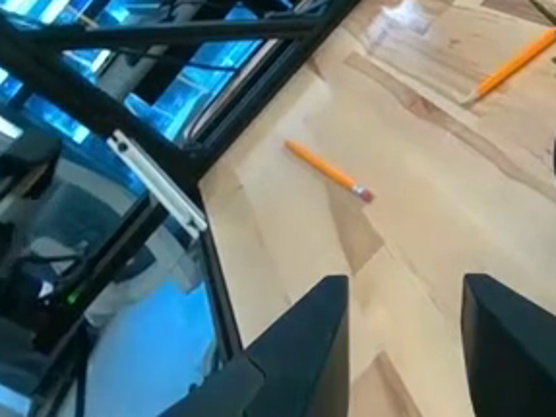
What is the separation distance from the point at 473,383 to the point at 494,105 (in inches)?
13.58

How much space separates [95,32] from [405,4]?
32.0 cm

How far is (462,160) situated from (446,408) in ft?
0.550

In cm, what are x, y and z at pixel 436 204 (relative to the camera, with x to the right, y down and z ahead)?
(10.3, -0.3, 39.6)

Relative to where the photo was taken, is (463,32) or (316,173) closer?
(463,32)

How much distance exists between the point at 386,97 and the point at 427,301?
22.7cm

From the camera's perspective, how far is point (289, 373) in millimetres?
70

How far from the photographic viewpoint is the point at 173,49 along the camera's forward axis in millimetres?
1031

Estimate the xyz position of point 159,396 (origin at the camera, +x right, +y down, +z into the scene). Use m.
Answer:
(-0.428, 0.695, 2.406)

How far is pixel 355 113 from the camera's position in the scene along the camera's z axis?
552 mm

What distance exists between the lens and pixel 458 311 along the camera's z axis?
1.083 feet

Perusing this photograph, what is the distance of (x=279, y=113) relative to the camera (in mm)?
686

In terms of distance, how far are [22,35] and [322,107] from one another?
12.20 inches

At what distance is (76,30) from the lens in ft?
2.182

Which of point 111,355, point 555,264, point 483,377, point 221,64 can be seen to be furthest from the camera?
point 111,355

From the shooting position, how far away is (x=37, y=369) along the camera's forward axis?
3346 mm

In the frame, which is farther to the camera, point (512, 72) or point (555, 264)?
point (512, 72)

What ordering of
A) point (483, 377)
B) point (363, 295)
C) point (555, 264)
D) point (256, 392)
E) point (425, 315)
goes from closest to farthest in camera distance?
point (256, 392), point (483, 377), point (555, 264), point (425, 315), point (363, 295)

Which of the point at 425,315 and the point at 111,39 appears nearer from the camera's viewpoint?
the point at 425,315

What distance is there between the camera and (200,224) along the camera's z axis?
66.1 centimetres

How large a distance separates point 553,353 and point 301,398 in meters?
0.032

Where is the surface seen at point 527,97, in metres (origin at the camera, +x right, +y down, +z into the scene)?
(0.160, -0.071, 0.384)

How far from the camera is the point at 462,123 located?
0.423m
